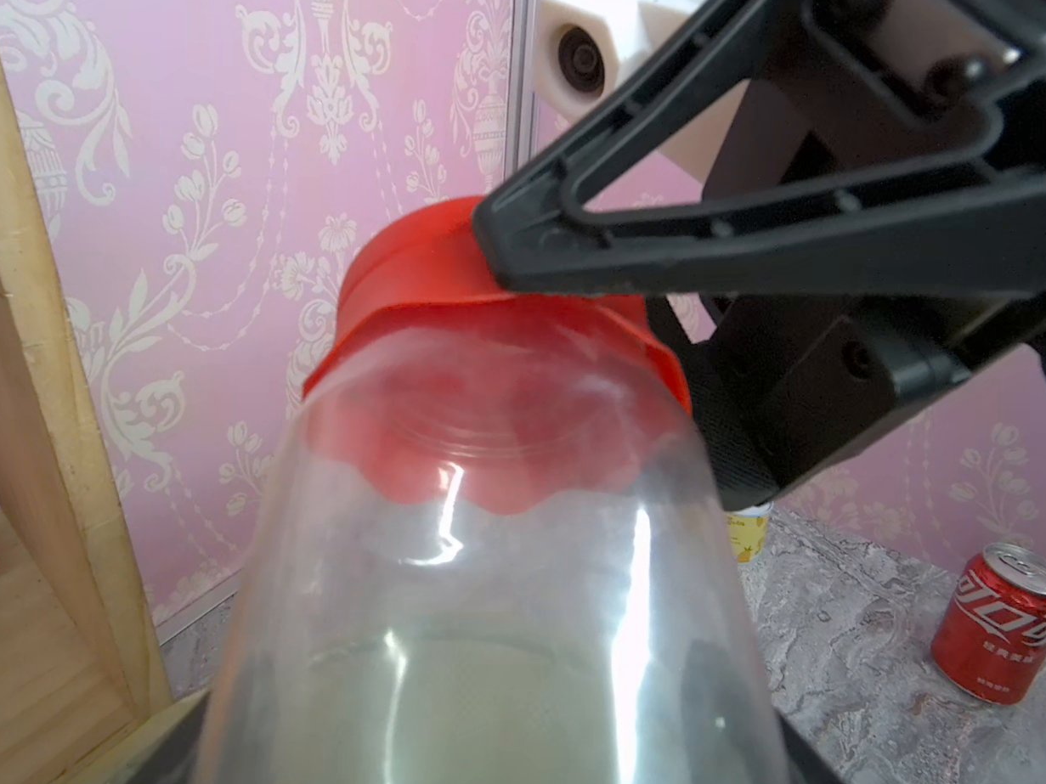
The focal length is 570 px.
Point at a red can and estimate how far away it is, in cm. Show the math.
Position in the image: (1009, 604)
Edges: (966, 690), (1036, 555)
Size in the image = √((1036 - 966)² + (690 - 555)²) = 152 px
Actual size ≈ 12.2 cm
Depth = focal length · actual size / size in the image = 570 · 12.2 / 152 = 45.8 cm
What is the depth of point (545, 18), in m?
0.171
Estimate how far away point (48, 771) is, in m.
0.223
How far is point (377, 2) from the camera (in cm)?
58.3
